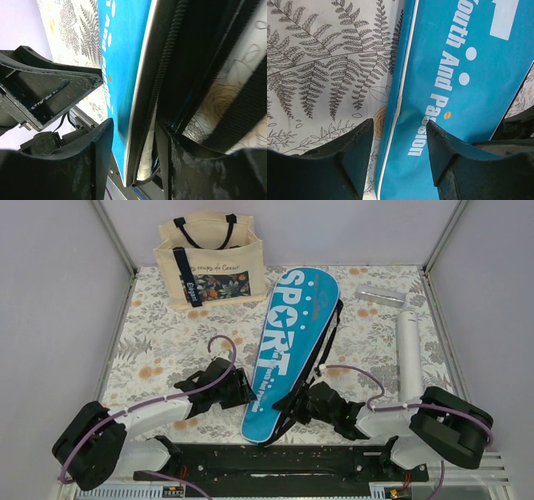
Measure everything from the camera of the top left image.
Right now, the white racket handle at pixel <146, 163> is 4.5 centimetres from the gripper tips.
